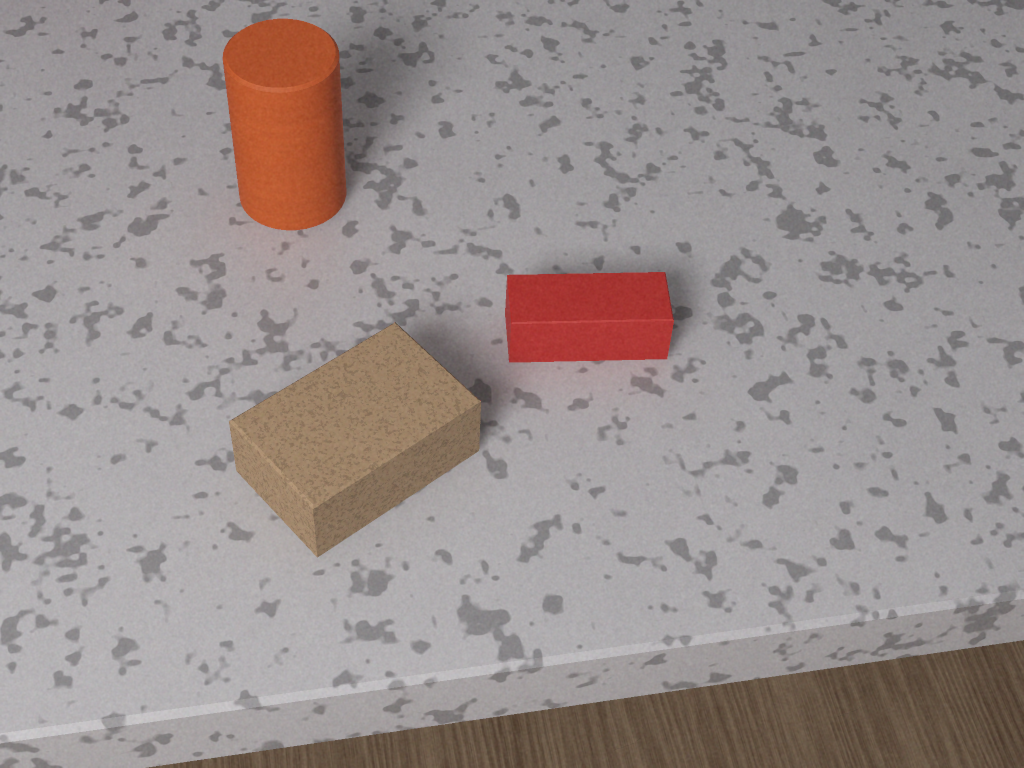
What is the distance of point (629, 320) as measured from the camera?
522mm

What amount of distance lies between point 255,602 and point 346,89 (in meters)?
0.23

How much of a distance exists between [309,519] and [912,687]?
0.88 metres

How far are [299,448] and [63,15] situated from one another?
0.26 meters

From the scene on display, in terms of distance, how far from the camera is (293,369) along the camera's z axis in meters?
0.53

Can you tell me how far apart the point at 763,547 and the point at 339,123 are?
0.667 feet

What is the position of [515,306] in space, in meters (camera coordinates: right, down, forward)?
(0.001, -0.025, 0.524)

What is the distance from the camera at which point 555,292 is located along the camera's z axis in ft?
1.73

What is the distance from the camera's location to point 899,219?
587mm

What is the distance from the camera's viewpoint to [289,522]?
1.591 ft

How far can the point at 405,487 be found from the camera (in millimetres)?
491

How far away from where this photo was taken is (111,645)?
1.509 feet

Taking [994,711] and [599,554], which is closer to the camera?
[599,554]

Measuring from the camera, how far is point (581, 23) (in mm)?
654

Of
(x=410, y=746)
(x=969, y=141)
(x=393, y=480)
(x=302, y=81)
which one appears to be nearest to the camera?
(x=393, y=480)

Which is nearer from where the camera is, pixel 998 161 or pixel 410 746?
pixel 998 161

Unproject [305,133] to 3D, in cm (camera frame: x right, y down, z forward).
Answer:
(-6.9, -8.4, 53.7)

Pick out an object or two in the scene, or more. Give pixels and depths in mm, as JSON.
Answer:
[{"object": "block", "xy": [588, 317], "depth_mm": 522}, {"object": "box", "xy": [356, 437], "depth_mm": 478}]
